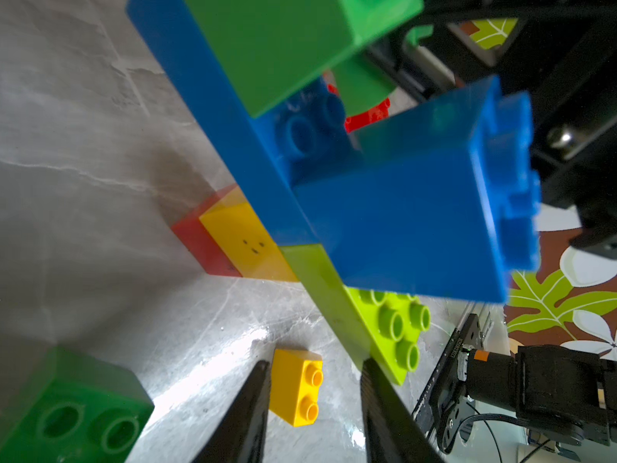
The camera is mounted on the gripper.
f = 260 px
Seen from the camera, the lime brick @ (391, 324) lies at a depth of 0.085 metres.
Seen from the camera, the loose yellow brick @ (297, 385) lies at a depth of 0.146 metres.
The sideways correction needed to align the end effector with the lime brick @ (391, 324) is 0.025 metres right.
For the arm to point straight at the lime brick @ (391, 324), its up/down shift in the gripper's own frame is 0.024 metres up.
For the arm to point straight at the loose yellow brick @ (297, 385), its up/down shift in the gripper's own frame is 0.052 metres down.
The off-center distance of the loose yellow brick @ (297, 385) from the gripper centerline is 0.010 metres left.
